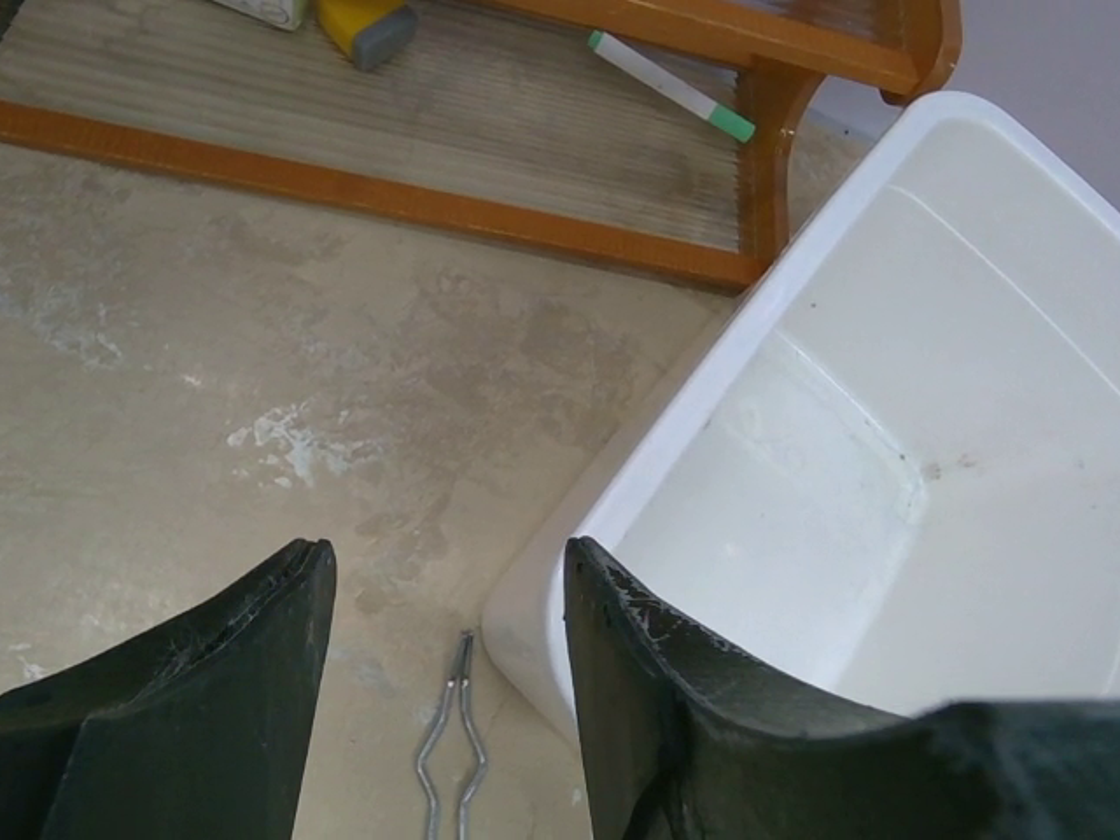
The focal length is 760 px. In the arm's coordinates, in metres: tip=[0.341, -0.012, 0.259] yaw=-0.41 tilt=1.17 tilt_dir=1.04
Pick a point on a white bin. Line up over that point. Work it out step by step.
White bin: pixel (958, 105)
Where the gripper would land: (339, 620)
Offset right in the image ≈ 0.236 m
Offset up in the image ≈ 0.208 m
Image right, in the arm's axes = (cos(yaw), sin(yaw)) = (cos(-0.41), sin(-0.41)) = (0.917, -0.399)
Image up, in the arm's axes = (-sin(yaw), cos(yaw)) = (0.399, 0.917)
Move = offset right × image right + offset up × image up = 0.236 × (0.917, -0.399) + 0.208 × (0.399, 0.917) = (0.299, 0.097) m
New position = tip + move = (0.341, -0.012) + (0.299, 0.097) = (0.640, 0.085) m
Length of the move = √(0.299² + 0.097²) = 0.314 m
Lined up to begin with (within 0.02 m)? 0.314 ≥ 0.02, so no
